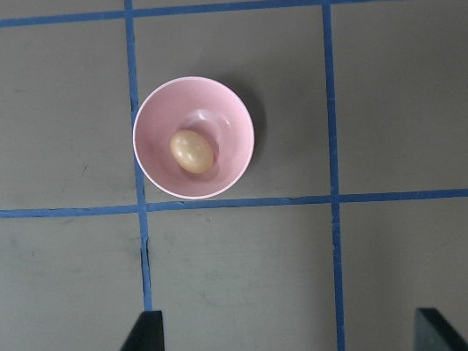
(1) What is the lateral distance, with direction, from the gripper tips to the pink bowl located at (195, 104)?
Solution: Left 3.2 in.
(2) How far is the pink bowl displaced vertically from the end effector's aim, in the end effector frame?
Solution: Up 4.1 in.
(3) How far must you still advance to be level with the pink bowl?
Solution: 13.4 in.
